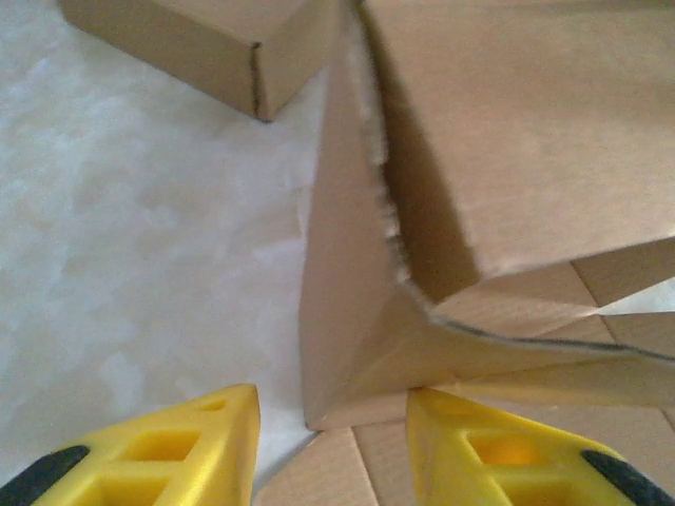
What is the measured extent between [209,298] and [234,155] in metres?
0.087

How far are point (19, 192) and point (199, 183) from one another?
0.298 ft

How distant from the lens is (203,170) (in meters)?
0.229

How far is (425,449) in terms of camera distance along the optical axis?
0.080m

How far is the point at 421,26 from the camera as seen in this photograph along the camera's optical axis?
6.2 centimetres

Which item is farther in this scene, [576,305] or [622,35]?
[576,305]

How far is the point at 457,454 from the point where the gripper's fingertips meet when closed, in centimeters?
3.6

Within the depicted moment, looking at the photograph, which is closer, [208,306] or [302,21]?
[208,306]

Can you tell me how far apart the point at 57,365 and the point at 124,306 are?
3.6 centimetres

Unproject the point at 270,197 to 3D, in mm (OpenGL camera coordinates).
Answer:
(-33, 32, -226)

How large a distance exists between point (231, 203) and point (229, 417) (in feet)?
0.529

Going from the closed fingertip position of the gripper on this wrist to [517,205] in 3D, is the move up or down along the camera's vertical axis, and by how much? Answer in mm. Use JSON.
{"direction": "up", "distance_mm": 41}

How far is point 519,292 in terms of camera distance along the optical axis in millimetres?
214

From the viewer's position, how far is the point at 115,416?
0.557 feet

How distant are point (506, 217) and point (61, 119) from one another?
26.5 centimetres

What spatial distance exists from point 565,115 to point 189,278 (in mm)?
176

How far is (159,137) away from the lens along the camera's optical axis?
236 millimetres

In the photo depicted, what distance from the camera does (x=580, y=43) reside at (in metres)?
0.069

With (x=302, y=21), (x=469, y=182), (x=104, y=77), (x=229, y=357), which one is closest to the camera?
(x=469, y=182)

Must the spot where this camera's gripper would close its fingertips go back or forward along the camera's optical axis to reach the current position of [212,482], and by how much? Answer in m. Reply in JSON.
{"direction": "back", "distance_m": 0.031}

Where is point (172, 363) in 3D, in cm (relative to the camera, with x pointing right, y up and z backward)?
(-6.9, -4.7, -18.2)

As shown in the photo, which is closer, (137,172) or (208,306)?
(208,306)

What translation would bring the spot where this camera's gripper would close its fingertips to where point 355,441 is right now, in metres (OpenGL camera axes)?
(0.010, -0.044, -0.081)

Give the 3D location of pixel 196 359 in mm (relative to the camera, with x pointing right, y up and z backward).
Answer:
(-59, -46, -183)

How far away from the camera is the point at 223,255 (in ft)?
0.680

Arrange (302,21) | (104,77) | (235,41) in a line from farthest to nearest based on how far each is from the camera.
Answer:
(104,77)
(302,21)
(235,41)

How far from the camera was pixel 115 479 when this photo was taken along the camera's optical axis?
0.192 feet
